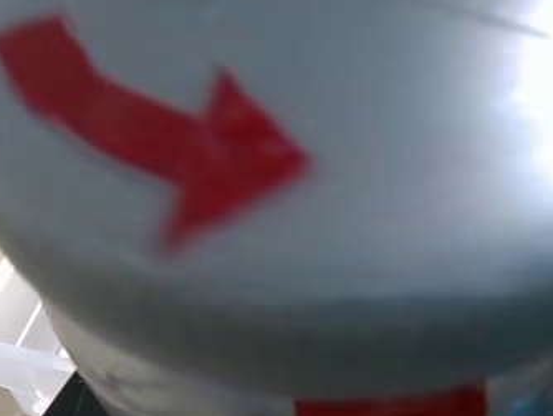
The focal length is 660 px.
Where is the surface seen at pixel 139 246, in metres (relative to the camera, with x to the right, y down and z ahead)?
(-0.010, 0.003, 0.047)

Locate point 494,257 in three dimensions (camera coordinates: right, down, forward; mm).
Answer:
(15, 4, 46)

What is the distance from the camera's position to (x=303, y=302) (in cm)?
4.6

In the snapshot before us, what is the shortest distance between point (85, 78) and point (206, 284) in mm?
18

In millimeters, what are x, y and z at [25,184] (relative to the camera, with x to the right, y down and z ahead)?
(-19, -2, 49)

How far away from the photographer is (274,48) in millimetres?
49

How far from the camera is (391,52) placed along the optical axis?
0.05 metres

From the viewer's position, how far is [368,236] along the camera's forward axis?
0.04 metres

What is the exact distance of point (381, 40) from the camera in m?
0.05

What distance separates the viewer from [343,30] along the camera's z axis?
0.162ft

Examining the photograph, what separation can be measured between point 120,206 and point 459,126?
2.5cm

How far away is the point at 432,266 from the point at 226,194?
0.01 meters

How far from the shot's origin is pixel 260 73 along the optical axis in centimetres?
4.9

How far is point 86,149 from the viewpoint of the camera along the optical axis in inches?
1.93

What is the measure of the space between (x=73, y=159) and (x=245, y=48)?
15mm

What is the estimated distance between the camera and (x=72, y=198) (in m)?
0.05
